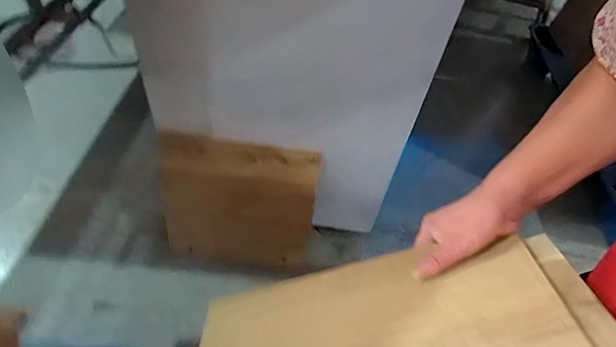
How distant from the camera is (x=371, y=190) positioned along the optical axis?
3.386ft

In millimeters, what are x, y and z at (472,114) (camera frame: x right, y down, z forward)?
(730, -262, 1746)

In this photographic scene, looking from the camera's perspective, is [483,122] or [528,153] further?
[483,122]

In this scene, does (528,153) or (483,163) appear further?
(483,163)

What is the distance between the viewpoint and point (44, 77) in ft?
4.33

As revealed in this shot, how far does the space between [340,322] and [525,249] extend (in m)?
0.20

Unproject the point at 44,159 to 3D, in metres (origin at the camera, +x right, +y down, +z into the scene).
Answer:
(-1.073, -0.057, 1.595)

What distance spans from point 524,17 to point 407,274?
224.3 centimetres

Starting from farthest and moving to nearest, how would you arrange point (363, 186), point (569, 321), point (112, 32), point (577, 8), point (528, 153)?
point (577, 8) → point (112, 32) → point (363, 186) → point (528, 153) → point (569, 321)

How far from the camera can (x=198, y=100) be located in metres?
0.77

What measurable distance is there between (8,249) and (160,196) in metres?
0.41

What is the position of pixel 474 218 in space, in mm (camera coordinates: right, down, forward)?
(174, 47, 411)

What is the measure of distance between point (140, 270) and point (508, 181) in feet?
3.01

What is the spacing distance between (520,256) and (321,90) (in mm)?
501

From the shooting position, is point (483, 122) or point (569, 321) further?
point (483, 122)

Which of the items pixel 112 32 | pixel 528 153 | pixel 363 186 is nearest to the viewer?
pixel 528 153

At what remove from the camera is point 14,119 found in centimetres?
138.6

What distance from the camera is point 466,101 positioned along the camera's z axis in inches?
68.94

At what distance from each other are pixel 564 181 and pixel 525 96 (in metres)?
1.56

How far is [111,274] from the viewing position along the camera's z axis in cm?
99.8

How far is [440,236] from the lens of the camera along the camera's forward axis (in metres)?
0.43

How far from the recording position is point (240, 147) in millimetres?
878

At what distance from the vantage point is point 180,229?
1.04 metres
